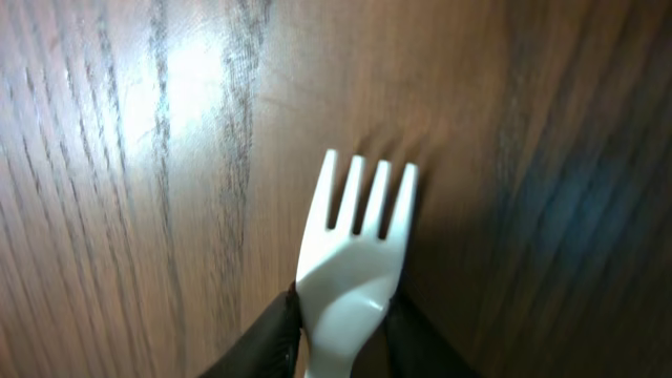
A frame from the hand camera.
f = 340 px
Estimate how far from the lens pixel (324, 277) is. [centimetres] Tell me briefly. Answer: 8.5 centimetres, roughly.
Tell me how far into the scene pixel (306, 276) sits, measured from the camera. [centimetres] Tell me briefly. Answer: 8.6 centimetres, roughly.
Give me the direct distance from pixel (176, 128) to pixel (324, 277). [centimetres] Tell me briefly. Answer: Close to 5.0 centimetres.
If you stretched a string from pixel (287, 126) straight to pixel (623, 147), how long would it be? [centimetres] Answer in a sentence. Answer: It comes to 7.5 centimetres.
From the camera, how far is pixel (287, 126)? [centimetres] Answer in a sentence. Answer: The camera is 7.8 centimetres from pixel (287, 126).
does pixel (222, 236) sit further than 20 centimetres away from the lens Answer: no
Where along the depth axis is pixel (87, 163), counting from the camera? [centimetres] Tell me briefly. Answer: Looks like 8.5 centimetres.
